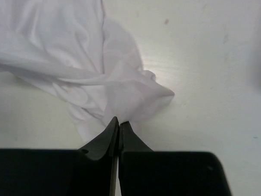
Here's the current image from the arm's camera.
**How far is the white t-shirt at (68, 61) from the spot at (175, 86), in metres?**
Straight line: 0.204 m.

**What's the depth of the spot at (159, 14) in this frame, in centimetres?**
31.9 cm, roughly.

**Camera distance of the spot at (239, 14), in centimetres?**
Looks like 31.0 cm.

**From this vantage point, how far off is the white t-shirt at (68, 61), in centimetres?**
That's 30.9 cm.

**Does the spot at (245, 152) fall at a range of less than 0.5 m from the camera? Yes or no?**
yes

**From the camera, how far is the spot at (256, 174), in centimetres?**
Depth: 30.6 cm.

